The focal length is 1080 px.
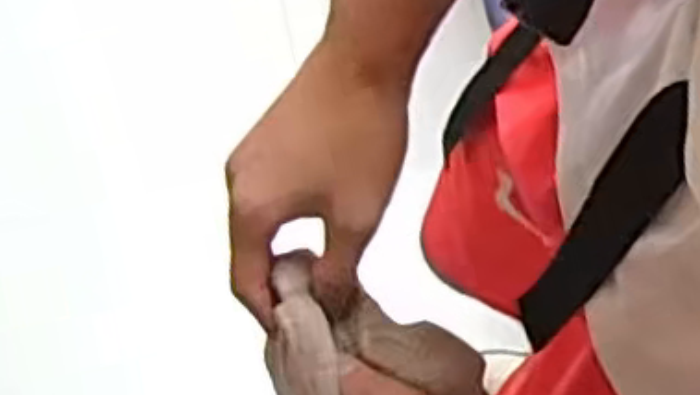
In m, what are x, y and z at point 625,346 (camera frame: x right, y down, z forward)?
(0.126, 0.068, 0.510)

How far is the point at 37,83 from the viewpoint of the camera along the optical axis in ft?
6.143

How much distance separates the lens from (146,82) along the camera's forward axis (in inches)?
78.11

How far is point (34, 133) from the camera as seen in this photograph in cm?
188.4

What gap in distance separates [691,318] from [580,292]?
0.072 metres

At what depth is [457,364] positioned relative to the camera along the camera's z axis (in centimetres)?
52.7

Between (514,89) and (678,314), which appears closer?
(678,314)

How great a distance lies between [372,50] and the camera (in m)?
0.457

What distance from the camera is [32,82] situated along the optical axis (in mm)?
1868

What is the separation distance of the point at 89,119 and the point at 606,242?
1.553 meters

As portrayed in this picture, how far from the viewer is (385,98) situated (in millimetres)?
468

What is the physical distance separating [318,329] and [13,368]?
139.6 centimetres

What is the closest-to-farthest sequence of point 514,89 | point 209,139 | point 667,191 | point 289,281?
point 667,191
point 289,281
point 514,89
point 209,139

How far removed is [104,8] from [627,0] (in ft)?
5.034

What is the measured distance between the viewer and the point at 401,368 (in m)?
0.523

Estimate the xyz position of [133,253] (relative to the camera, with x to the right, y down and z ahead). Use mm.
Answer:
(-402, 105, 1991)

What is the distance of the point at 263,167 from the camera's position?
490 mm

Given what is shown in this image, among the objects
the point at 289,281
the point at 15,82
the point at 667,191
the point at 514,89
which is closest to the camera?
the point at 667,191

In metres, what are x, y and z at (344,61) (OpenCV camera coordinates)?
(-0.002, -0.060, 0.473)

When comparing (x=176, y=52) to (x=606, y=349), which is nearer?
(x=606, y=349)

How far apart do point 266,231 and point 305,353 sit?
6.0 centimetres

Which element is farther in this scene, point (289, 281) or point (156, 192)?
point (156, 192)

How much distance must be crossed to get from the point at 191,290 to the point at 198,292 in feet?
0.047
